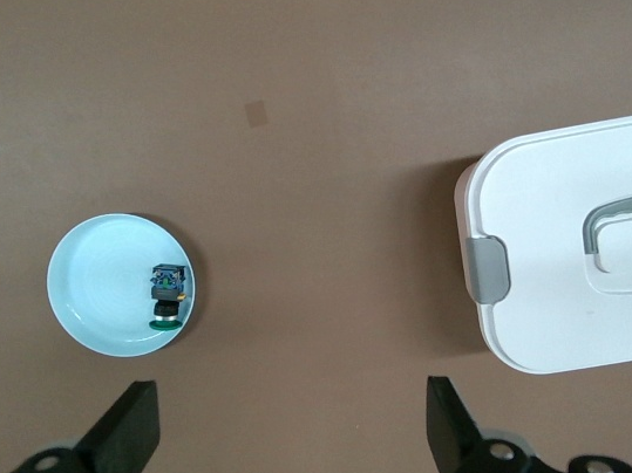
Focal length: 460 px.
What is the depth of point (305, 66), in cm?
55.5
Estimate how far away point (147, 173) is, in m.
0.57
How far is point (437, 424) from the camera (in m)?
0.13
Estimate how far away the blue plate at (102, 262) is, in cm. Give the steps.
True size: about 18.2 cm
Edges: (121, 214), (121, 356)
Size in the image = 356 - 214 = 142 px
Depth = focal length * true size / size in the image = 460 * 18.2 / 142 = 59.0 cm
